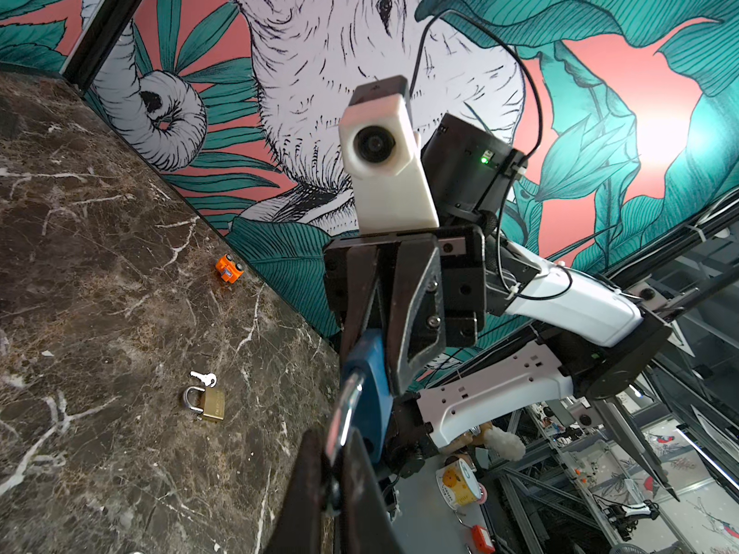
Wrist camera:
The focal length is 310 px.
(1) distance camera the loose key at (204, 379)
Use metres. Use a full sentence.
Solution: Along the camera's viewing axis, the loose key at (204, 379) is 0.367 m out.
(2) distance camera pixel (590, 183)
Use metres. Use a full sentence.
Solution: Along the camera's viewing axis, pixel (590, 183) is 0.677 m out.
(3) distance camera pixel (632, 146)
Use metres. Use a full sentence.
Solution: Along the camera's viewing axis, pixel (632, 146) is 0.650 m out.
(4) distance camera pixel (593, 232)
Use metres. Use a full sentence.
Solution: Along the camera's viewing axis, pixel (593, 232) is 0.725 m out.
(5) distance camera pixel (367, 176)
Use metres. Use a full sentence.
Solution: Along the camera's viewing axis, pixel (367, 176) is 0.165 m out.
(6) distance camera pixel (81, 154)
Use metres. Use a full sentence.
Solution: Along the camera's viewing axis, pixel (81, 154) is 0.399 m out.
